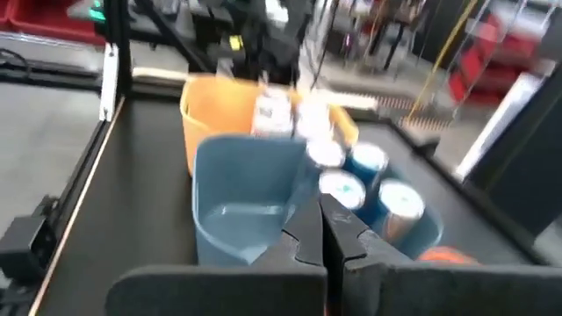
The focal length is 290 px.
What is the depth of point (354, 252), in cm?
6.4
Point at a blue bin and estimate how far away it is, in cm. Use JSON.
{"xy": [247, 166], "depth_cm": 39.4}
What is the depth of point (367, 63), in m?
4.91
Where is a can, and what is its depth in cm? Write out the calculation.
Location: (340, 184)
Endpoints: (321, 174), (364, 200)
Apparent size = sqrt((364 - 321)^2 + (200 - 174)^2) = 50 px
True size: about 5.8 cm
Distance = focal length * true size / apparent size = 290 * 5.8 / 50 = 33.6 cm
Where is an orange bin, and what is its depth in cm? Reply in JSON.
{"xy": [231, 93], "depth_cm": 50.7}
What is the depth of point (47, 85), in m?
0.60
